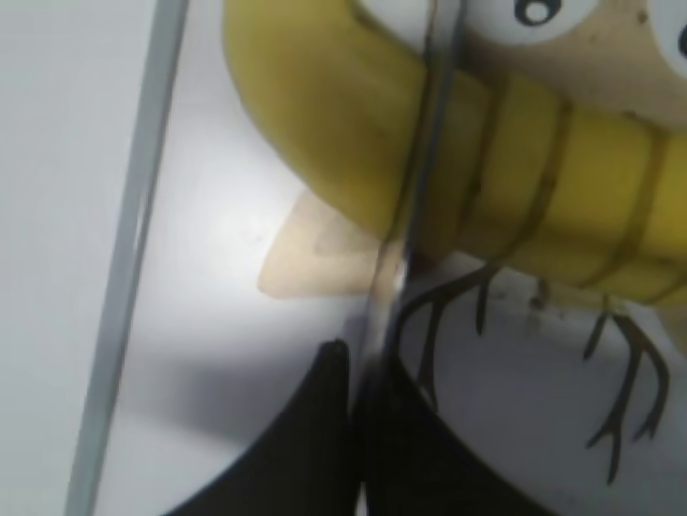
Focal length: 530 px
Between the point at 584,454 and the blade near 418,183, which is further from where the shot was taken? -> point at 584,454
Which one is more in the foreground, the point at 495,410 or the banana near 344,109? -> banana near 344,109
Say which is more distant from the camera: the point at 554,219 or the point at 340,230. -> point at 340,230
Work out whether the point at 538,215 or the point at 427,392 is the more distant one. -> point at 427,392
does the camera sit more than 71 mm from the point at 219,471 -> Yes.
